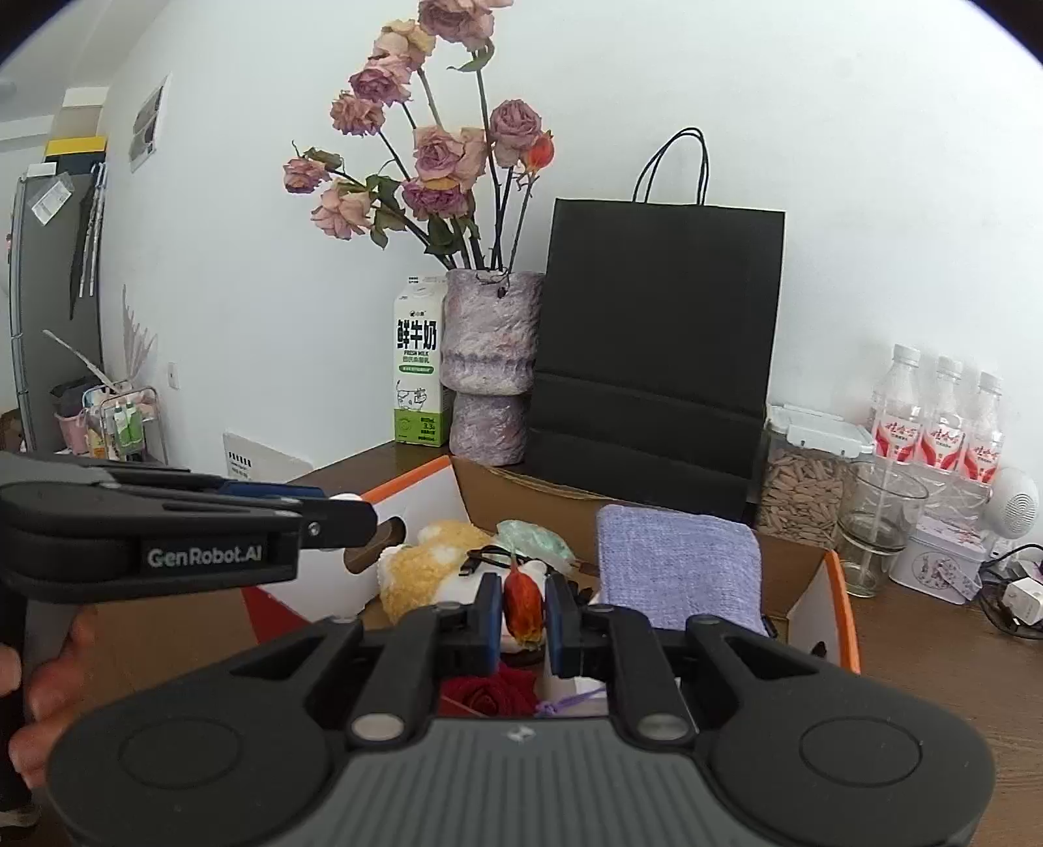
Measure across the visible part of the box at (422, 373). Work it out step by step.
Physical span ≈ 22.6 cm
Edge pixels: (422, 282), (422, 444)
Span in the image = 444 - 282 = 162 px
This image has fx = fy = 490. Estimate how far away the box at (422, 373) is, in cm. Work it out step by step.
Depth = focal length * physical span / span in the image = 490 * 22.6 / 162 = 68.4 cm
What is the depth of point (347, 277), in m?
0.79
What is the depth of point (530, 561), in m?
0.30
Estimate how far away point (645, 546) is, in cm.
24.0
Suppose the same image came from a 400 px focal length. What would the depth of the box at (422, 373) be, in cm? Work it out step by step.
Depth = focal length * physical span / span in the image = 400 * 22.6 / 162 = 55.8 cm
